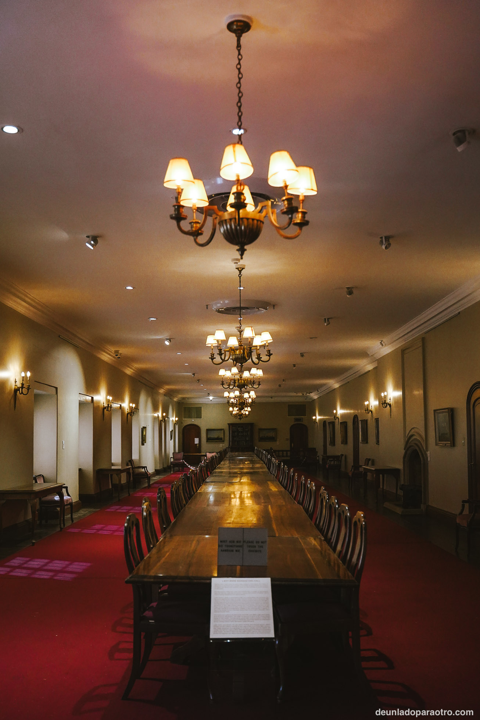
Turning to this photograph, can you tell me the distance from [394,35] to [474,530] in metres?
6.17

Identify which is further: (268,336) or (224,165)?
(268,336)

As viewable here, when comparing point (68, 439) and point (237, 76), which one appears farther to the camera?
point (68, 439)

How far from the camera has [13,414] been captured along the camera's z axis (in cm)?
794

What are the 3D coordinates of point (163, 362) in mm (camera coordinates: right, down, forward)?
(-2209, 84, 16109)

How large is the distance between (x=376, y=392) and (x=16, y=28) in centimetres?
1308

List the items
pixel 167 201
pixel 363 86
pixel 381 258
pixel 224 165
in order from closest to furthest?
pixel 224 165 < pixel 363 86 < pixel 167 201 < pixel 381 258

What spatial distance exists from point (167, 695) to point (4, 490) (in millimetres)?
4941

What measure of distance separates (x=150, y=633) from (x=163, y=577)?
28.1 inches

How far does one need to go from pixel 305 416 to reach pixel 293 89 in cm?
2712

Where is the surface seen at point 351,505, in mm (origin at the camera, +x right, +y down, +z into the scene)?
(2332, 3025, 11703)

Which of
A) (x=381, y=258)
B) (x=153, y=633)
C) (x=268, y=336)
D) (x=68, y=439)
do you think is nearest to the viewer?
(x=153, y=633)

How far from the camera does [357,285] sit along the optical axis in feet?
25.7

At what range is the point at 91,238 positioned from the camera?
5.75 meters

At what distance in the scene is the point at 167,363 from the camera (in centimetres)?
1623

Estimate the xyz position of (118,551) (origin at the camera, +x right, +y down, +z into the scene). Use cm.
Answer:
(-158, 249, 730)

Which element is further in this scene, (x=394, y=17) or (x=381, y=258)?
(x=381, y=258)

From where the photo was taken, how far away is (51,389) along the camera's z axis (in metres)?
9.73

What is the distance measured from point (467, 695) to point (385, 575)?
283 centimetres

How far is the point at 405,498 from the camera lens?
34.5 ft

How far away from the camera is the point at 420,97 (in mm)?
3400

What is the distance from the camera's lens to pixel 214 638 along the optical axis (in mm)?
2457

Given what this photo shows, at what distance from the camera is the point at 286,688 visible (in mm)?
3275
